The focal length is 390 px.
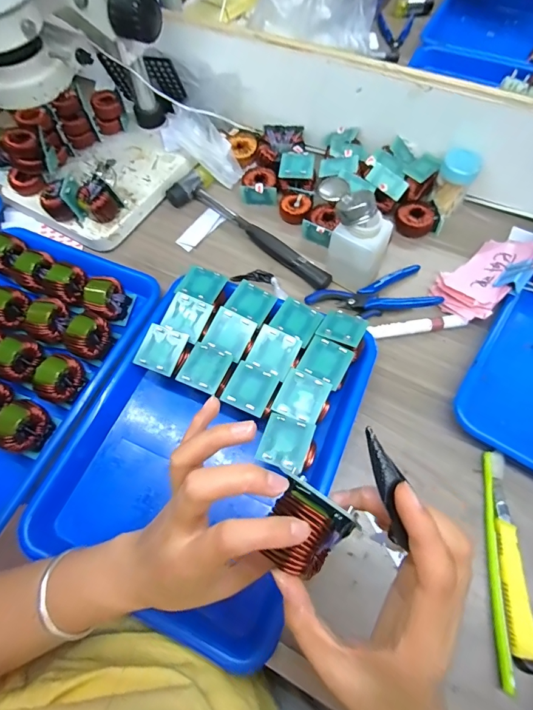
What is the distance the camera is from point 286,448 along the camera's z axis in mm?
354

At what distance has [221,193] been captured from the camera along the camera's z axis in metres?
0.570

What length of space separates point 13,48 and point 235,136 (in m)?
0.295

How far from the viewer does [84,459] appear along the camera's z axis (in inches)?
15.49

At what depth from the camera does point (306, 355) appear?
395 mm

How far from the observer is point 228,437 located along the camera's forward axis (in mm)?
200

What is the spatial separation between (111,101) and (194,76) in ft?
0.422

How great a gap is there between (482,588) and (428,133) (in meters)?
0.518

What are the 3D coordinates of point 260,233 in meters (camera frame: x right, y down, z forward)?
(-0.008, -0.161, 0.516)

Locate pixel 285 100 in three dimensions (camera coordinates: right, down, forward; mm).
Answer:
(26, -364, 557)

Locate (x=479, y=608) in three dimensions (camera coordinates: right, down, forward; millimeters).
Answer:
(184, 219, 336)

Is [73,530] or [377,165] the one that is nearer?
[73,530]

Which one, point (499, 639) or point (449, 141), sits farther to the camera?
point (449, 141)

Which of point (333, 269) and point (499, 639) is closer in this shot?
point (499, 639)

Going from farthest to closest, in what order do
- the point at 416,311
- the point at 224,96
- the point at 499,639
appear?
the point at 224,96, the point at 416,311, the point at 499,639

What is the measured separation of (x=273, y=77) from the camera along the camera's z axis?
0.539 metres

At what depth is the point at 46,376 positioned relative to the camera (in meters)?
0.402

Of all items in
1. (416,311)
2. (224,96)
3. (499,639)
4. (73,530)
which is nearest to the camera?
(499,639)

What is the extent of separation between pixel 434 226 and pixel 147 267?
0.388m

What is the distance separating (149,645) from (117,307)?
34.4 centimetres

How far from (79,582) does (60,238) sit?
46.2 cm

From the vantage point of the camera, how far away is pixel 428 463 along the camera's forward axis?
395 mm

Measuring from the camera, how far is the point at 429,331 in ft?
1.481
